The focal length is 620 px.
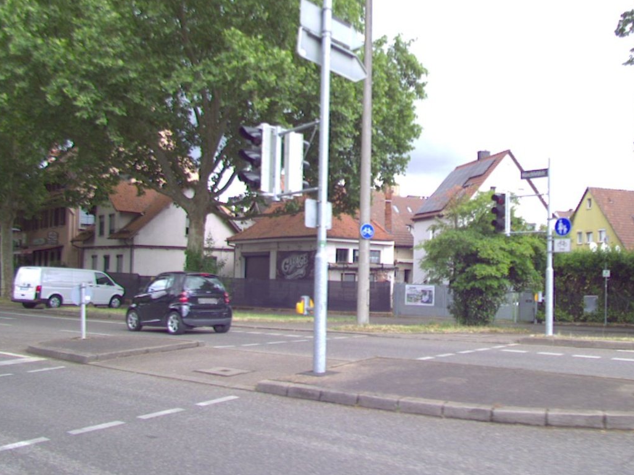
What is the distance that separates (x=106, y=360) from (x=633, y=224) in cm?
5222

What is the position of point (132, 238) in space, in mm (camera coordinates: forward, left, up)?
(39002, 10950, -78)

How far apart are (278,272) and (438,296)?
34.4 ft

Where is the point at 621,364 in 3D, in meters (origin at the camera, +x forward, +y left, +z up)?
(9.49, -4.97, -2.02)

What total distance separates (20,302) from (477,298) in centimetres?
2074

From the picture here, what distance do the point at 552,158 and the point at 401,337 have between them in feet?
18.1

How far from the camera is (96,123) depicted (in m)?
22.7

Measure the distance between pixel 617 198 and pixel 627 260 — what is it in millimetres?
30982

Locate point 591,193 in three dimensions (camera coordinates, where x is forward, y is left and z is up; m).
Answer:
(54.24, -25.34, 4.01)

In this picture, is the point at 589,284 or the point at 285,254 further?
the point at 285,254

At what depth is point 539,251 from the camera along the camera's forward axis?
21.4 m

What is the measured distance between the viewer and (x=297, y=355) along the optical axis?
1115 centimetres

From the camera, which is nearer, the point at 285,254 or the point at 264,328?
the point at 264,328

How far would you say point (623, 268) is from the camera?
27.0 meters

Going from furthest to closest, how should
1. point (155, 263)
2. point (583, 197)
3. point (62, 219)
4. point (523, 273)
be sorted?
point (583, 197), point (62, 219), point (155, 263), point (523, 273)

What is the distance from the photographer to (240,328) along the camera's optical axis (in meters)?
15.2

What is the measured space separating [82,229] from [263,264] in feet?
51.5

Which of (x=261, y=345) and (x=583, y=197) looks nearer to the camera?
(x=261, y=345)

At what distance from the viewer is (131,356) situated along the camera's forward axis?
10.8 m

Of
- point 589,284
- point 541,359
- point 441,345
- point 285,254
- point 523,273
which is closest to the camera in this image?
point 541,359

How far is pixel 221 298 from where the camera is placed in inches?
589

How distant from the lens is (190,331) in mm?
14851

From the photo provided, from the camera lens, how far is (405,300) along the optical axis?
102 feet
